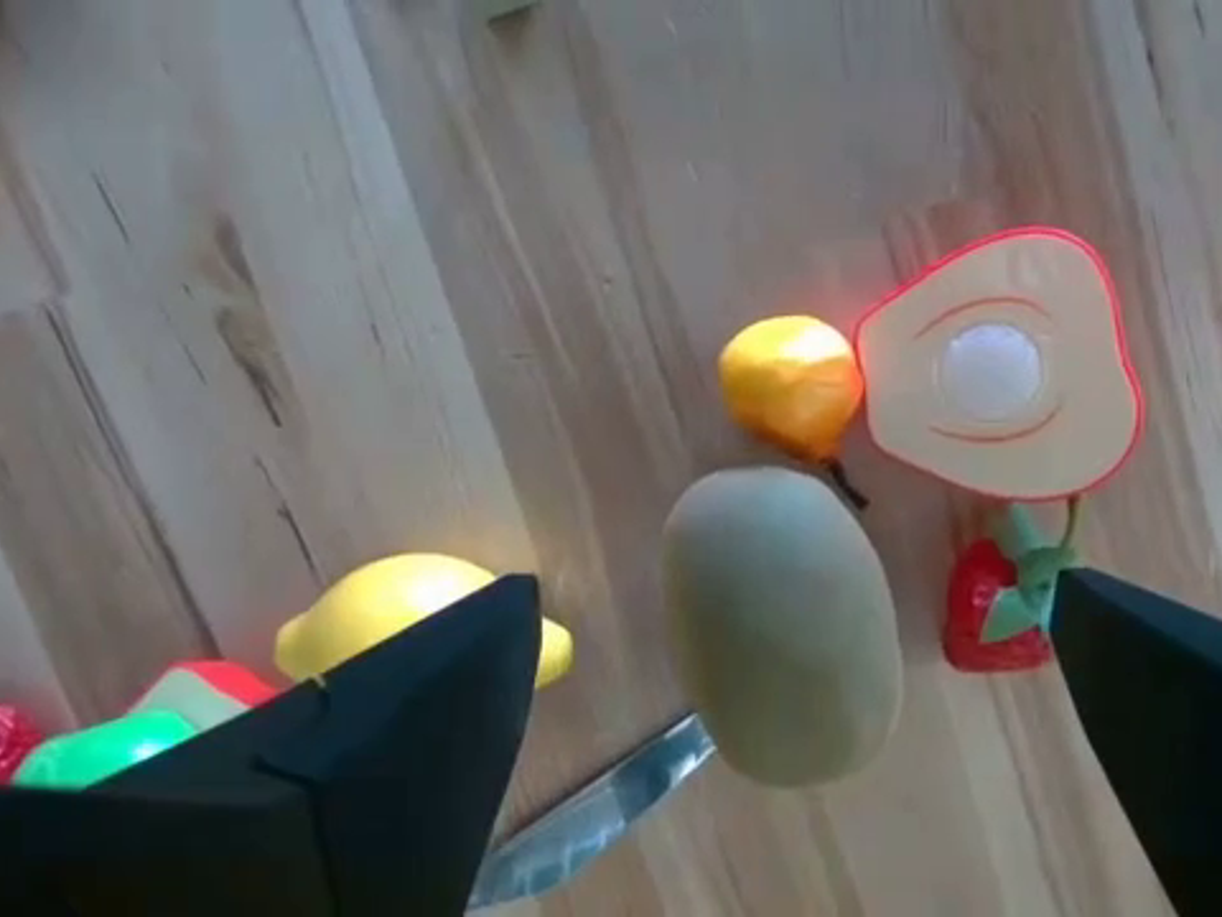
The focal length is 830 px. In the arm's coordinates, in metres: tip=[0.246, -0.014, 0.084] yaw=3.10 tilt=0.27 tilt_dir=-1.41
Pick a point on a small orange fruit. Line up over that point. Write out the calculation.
Small orange fruit: pixel (787, 378)
Going straight down, the gripper lands at: (803, 525)
Offset right in the picture ~ -0.003 m
Offset up in the picture ~ 0.029 m
Picture right, in the arm's axes = (cos(yaw), sin(yaw)) = (cos(3.10), sin(3.10)) = (-0.999, 0.042)
Picture up, in the arm's axes = (-sin(yaw), cos(yaw)) = (-0.042, -0.999)
Move = offset right * picture right + offset up * picture up = -0.003 * (-0.999, 0.042) + 0.029 * (-0.042, -0.999) = (0.002, -0.029) m
Goal = tip + move = (0.246, -0.014) + (0.002, -0.029) = (0.248, -0.043) m
Length of the move = sqrt(0.002**2 + (-0.029)**2) = 0.029 m
Lined up before the move (within 0.02 m)? 0.029 >= 0.02, so no
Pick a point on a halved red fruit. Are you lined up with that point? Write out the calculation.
Halved red fruit: pixel (1006, 370)
Going straight down, the gripper lands at: (803, 525)
Offset right in the picture ~ 0.043 m
Offset up in the picture ~ 0.031 m
Picture right, in the arm's axes = (cos(yaw), sin(yaw)) = (cos(3.10), sin(3.10)) = (-0.999, 0.042)
Picture up, in the arm's axes = (-sin(yaw), cos(yaw)) = (-0.042, -0.999)
Move = offset right * picture right + offset up * picture up = 0.043 * (-0.999, 0.042) + 0.031 * (-0.042, -0.999) = (-0.044, -0.029) m
Goal = tip + move = (0.246, -0.014) + (-0.044, -0.029) = (0.202, -0.043) m
Length of the move = sqrt((-0.044)**2 + (-0.029)**2) = 0.053 m
Lined up (within 0.02 m)? 0.053 >= 0.02, so no
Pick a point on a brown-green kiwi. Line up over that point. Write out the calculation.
Brown-green kiwi: pixel (785, 635)
Going straight down, the gripper lands at: (803, 525)
Offset right in the picture ~ -0.003 m
Offset up in the picture ~ -0.021 m
Picture right, in the arm's axes = (cos(yaw), sin(yaw)) = (cos(3.10), sin(3.10)) = (-0.999, 0.042)
Picture up, in the arm's axes = (-sin(yaw), cos(yaw)) = (-0.042, -0.999)
Move = offset right * picture right + offset up * picture up = -0.003 * (-0.999, 0.042) + (-0.021) * (-0.042, -0.999) = (0.004, 0.021) m
Goal = tip + move = (0.246, -0.014) + (0.004, 0.021) = (0.250, 0.007) m
Length of the move = sqrt(0.004**2 + 0.021**2) = 0.021 m
Lined up before the move (within 0.02 m)? 0.021 >= 0.02, so no
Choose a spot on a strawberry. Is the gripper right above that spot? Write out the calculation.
Strawberry: pixel (994, 612)
Going straight down, the gripper lands at: (803, 525)
Offset right in the picture ~ 0.042 m
Offset up in the picture ~ -0.021 m
Picture right, in the arm's axes = (cos(yaw), sin(yaw)) = (cos(3.10), sin(3.10)) = (-0.999, 0.042)
Picture up, in the arm's axes = (-sin(yaw), cos(yaw)) = (-0.042, -0.999)
Move = offset right * picture right + offset up * picture up = 0.042 * (-0.999, 0.042) + (-0.021) * (-0.042, -0.999) = (-0.041, 0.023) m
Goal = tip + move = (0.246, -0.014) + (-0.041, 0.023) = (0.205, 0.009) m
Length of the move = sqrt((-0.041)**2 + 0.023**2) = 0.047 m
Lined up (within 0.02 m)? 0.047 >= 0.02, so no
